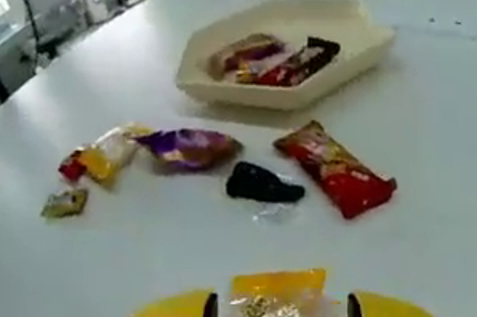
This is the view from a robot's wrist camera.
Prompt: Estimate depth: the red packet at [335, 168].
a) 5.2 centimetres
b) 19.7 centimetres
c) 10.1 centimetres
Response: b)

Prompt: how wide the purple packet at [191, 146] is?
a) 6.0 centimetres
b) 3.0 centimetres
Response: b)

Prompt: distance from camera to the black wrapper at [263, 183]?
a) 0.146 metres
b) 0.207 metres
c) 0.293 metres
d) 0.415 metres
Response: b)

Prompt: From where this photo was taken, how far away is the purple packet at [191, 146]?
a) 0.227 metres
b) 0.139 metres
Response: a)

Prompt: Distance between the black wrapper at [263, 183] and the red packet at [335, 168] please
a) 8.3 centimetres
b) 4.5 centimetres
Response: b)

